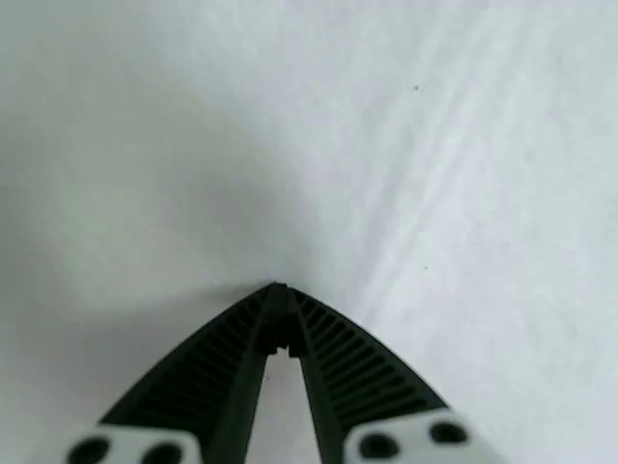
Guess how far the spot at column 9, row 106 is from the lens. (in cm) About 11.5 cm.
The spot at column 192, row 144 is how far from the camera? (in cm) About 11.4 cm.
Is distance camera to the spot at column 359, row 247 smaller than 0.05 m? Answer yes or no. No.
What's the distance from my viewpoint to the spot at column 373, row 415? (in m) About 0.081 m.
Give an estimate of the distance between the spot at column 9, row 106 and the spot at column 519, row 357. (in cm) About 15.6 cm.
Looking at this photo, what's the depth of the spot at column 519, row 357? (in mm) About 125 mm.
